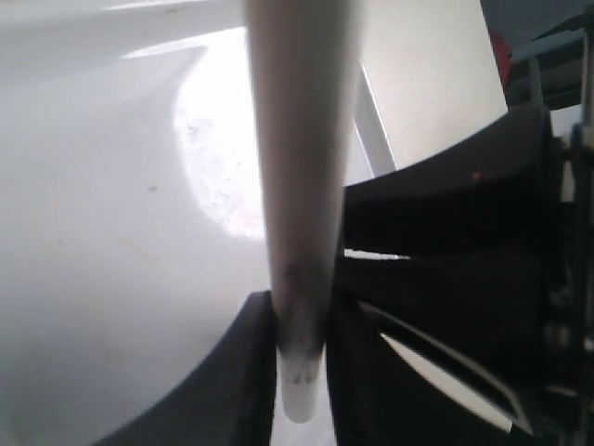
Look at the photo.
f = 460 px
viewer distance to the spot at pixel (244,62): 0.214 m
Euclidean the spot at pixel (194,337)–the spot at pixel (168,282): 0.023 m
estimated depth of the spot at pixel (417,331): 0.105 m
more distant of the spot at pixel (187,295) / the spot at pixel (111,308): The spot at pixel (187,295)
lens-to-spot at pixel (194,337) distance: 0.170 m
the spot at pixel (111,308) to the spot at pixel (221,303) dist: 0.047 m
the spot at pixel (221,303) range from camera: 0.182 m
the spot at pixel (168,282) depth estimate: 0.164 m
